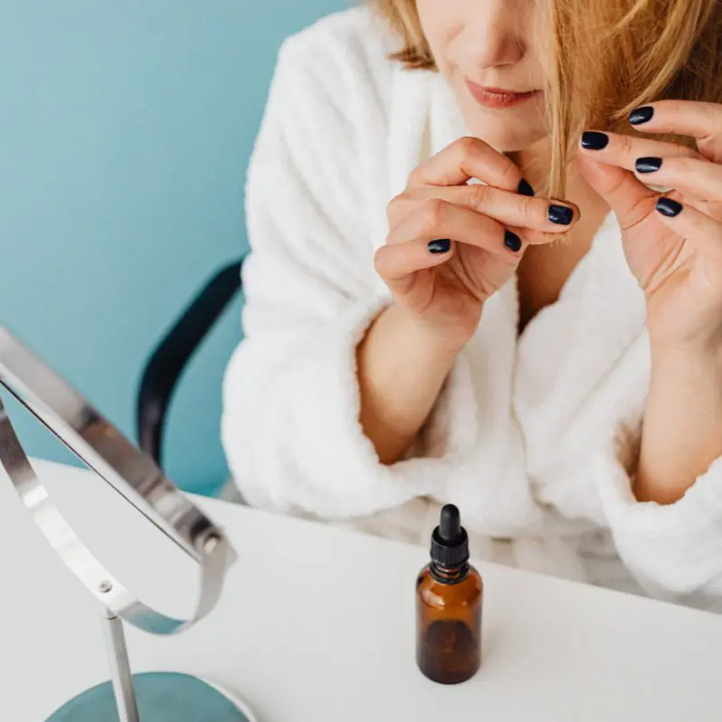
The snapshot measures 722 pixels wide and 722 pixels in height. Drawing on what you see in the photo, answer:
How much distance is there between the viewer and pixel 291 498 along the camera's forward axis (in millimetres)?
768

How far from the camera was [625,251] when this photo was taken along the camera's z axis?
25.8 inches

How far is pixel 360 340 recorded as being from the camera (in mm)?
764

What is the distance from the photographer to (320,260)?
0.85 metres

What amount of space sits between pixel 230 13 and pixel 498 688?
2.64 ft

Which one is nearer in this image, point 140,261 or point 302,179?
point 302,179

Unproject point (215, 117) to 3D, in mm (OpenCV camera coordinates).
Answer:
(-186, -313, 1060)

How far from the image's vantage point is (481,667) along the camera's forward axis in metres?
0.53

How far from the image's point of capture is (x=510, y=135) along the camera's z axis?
0.67 m

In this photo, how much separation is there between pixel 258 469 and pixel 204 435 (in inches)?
21.5

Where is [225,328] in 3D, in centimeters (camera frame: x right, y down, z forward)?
(-20, -5, 123)

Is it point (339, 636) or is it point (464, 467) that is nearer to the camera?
point (339, 636)

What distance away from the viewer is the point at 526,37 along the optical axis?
581mm

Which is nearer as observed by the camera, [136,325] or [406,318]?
[406,318]

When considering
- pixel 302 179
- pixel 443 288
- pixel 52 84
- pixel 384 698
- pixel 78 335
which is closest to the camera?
pixel 384 698

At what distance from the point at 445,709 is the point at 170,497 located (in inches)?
11.4

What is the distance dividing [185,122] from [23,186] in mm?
250

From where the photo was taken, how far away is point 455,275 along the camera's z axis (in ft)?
2.29

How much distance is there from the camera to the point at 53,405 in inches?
11.3

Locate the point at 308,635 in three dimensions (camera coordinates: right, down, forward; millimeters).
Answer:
(-35, 185, 556)

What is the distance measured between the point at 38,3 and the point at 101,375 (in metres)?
0.53

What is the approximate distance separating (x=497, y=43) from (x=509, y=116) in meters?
0.08

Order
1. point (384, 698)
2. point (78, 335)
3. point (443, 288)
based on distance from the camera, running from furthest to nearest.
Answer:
1. point (78, 335)
2. point (443, 288)
3. point (384, 698)
